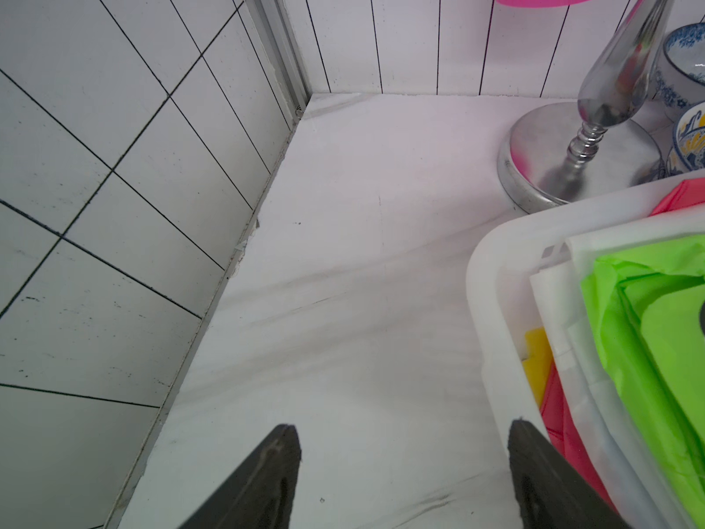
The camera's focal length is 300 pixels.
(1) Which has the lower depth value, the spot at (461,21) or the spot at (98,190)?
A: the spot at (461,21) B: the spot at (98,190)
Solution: B
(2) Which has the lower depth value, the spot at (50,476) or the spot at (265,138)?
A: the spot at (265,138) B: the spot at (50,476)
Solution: B
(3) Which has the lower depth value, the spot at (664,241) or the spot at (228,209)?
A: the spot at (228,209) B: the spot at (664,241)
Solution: B
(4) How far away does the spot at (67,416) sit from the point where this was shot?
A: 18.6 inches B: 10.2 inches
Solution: B
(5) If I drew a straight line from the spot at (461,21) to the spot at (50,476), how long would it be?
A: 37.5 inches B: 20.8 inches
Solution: B
